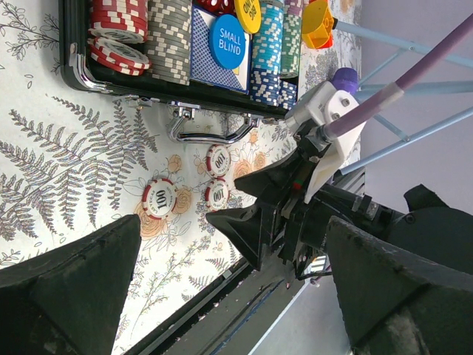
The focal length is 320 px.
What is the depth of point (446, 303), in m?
0.063
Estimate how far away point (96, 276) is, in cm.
10.2
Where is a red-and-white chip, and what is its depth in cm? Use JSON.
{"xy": [158, 196], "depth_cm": 30.0}
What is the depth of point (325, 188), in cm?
26.6
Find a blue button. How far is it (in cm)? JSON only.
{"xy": [228, 41], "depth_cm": 30.8}
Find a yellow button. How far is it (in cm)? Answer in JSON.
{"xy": [250, 18], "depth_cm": 32.7}
